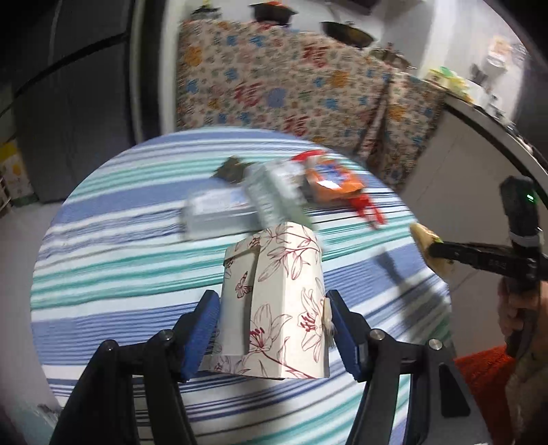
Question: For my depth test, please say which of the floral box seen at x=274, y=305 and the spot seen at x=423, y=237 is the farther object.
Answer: the spot seen at x=423, y=237

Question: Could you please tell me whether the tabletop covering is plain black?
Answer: No, the tabletop covering is striped in white, blue and green.

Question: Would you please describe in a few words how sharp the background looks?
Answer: Blurry, with motion blur

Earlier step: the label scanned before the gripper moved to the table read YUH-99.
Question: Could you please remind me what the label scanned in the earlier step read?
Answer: The label scanned in the earlier step read YUH-99.

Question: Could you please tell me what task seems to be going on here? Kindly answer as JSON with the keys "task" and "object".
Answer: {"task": "gripping or handling an object above a table", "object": "white box with a red floral pattern"}

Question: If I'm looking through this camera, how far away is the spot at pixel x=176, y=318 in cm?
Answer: 17.4 centimeters

